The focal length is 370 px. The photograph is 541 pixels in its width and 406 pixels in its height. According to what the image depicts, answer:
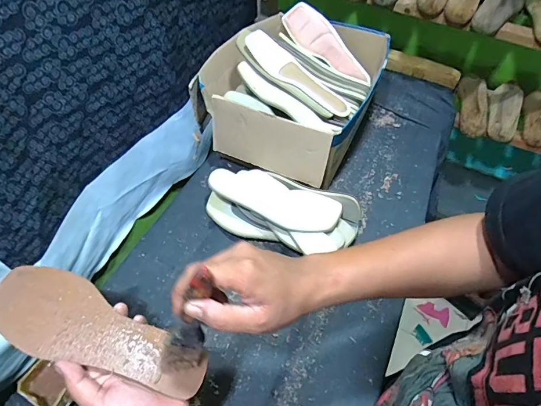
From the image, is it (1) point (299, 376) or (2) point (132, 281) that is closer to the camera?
(1) point (299, 376)

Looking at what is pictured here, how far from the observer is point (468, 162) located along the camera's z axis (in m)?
1.170

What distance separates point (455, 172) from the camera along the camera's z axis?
3.612 feet

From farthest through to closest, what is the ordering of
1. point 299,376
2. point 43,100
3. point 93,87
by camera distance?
point 93,87, point 43,100, point 299,376

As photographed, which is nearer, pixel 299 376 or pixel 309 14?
pixel 299 376

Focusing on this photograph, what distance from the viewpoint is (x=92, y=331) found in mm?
394

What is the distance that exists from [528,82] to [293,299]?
1187 millimetres

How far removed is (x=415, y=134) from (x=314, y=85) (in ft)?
0.925

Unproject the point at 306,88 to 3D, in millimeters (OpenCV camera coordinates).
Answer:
(73, -228, 735)

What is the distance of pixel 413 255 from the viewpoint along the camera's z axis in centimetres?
39.5

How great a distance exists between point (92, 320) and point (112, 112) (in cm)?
48.7

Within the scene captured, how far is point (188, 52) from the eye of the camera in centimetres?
88.9

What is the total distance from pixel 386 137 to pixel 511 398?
684 mm

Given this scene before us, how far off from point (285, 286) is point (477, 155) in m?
1.106

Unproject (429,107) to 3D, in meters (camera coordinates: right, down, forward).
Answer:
(0.392, -0.236, 0.906)

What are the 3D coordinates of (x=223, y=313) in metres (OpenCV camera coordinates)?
(-0.040, 0.094, 0.317)

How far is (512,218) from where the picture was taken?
0.344 m

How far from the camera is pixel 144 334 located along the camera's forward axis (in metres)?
0.406

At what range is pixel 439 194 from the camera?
1040mm

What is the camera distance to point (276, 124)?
63.8 cm

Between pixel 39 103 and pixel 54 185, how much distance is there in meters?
0.154

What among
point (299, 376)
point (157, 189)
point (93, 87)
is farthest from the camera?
point (157, 189)

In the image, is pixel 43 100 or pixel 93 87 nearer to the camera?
pixel 43 100
